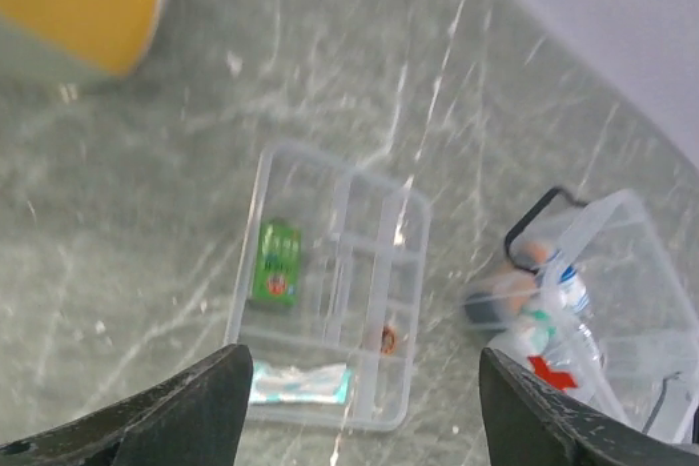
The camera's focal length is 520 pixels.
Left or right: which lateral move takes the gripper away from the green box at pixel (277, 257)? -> right
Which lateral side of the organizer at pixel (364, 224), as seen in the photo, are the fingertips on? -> right
